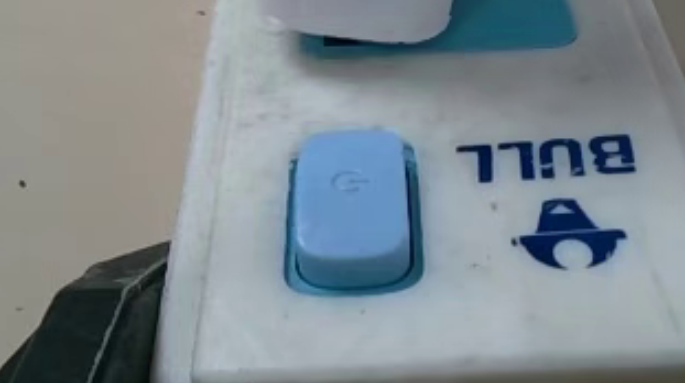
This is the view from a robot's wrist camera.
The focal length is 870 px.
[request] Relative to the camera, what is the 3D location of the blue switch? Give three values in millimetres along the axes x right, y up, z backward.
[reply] -3, -2, -79
